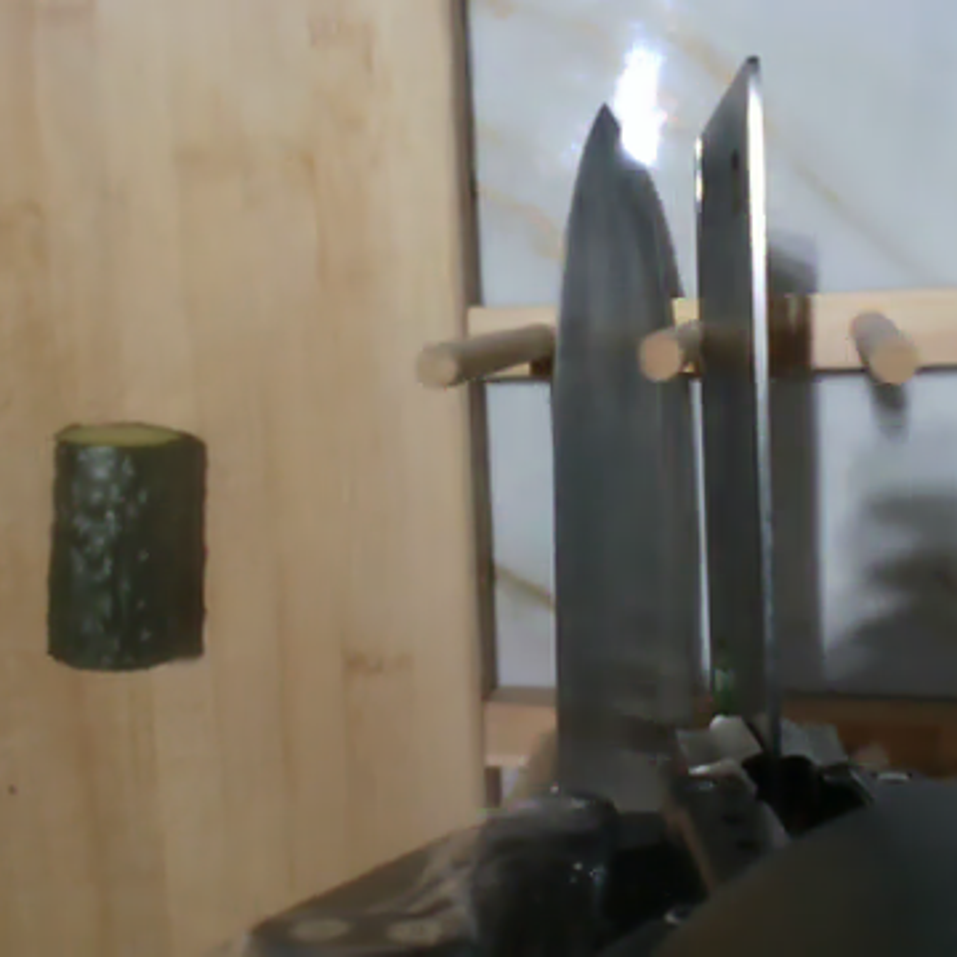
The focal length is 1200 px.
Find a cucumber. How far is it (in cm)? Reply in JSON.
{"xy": [123, 615], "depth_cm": 31.8}
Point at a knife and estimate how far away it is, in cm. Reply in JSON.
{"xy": [626, 532], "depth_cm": 30.8}
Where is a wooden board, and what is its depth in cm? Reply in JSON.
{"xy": [70, 211], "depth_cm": 33.7}
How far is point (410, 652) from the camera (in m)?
0.339
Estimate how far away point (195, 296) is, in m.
0.334
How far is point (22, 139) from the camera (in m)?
0.337
